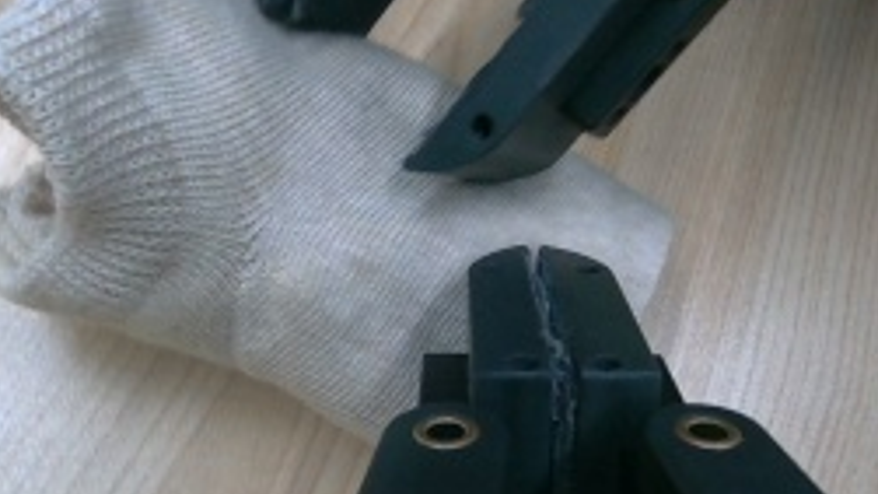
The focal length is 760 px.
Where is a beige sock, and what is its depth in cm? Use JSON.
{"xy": [218, 225], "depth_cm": 9.8}
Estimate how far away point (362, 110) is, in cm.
10.7
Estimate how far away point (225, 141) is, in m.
0.096
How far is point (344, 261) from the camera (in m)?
0.102
